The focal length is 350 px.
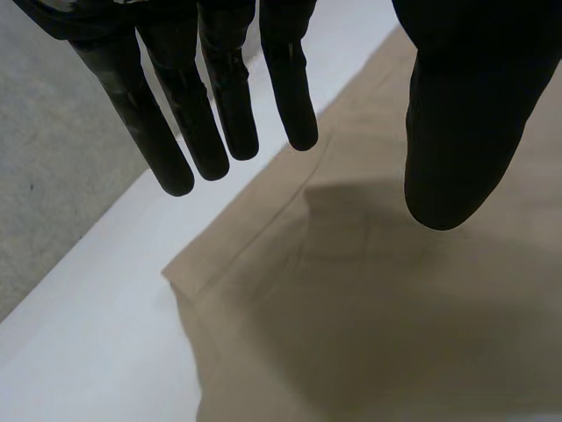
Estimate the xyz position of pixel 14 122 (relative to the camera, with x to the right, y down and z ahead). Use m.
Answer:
(-0.370, -0.126, 0.473)

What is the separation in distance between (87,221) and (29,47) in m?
0.255

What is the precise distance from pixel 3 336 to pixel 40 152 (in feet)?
0.837

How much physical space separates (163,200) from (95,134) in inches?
7.22

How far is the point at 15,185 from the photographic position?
485mm

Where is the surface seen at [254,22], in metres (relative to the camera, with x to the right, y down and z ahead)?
(-0.053, -0.369, 0.660)

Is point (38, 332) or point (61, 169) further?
point (61, 169)

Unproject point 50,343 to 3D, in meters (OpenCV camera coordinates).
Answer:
(-0.243, 0.136, 0.359)

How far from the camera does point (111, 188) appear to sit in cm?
55.9

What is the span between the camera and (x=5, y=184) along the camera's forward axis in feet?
1.570

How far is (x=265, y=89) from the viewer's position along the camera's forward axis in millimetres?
538

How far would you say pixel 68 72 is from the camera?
50.0 centimetres

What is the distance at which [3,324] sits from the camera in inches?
19.06

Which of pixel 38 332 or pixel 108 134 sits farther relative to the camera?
pixel 108 134

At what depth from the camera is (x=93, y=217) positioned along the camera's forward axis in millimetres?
549

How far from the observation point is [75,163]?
524 millimetres

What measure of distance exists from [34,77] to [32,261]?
0.266 meters

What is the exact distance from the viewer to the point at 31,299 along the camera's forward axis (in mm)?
485

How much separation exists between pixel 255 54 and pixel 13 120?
0.415m

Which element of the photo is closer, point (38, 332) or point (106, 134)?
point (38, 332)
